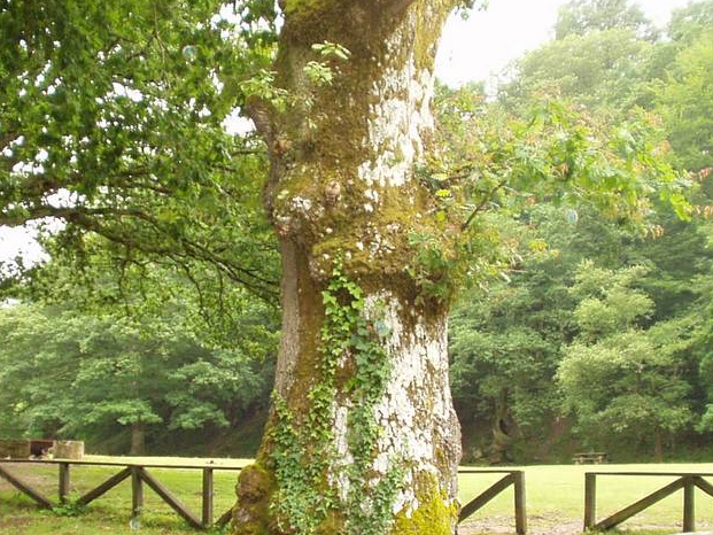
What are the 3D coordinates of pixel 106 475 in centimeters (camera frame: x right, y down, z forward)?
(-577, 480, 1867)

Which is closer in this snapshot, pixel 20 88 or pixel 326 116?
pixel 326 116

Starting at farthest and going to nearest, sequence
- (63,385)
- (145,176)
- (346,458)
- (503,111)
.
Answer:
1. (63,385)
2. (145,176)
3. (503,111)
4. (346,458)

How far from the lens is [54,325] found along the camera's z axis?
39.3 metres

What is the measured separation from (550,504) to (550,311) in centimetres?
2513

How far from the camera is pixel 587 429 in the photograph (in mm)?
35875

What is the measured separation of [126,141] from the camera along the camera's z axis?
371 inches

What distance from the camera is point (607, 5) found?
5594 cm

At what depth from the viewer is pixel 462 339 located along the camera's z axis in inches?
1542

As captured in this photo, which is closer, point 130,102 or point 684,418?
point 130,102

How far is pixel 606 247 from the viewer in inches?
1533

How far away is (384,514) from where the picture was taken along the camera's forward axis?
16.2 ft

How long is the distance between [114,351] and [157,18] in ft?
110

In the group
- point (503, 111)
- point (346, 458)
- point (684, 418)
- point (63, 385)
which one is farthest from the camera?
point (63, 385)

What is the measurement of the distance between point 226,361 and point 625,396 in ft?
61.2

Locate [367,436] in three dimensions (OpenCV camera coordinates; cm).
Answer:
(7, 104, 506)

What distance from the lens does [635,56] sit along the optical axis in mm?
48150

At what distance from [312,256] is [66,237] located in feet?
38.8

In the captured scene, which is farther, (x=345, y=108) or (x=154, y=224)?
(x=154, y=224)

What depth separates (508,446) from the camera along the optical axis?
39762 mm

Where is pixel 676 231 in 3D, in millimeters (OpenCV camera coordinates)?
(14475, -1586, 38914)

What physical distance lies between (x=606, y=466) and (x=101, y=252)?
17200mm

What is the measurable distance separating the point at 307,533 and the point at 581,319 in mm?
31572
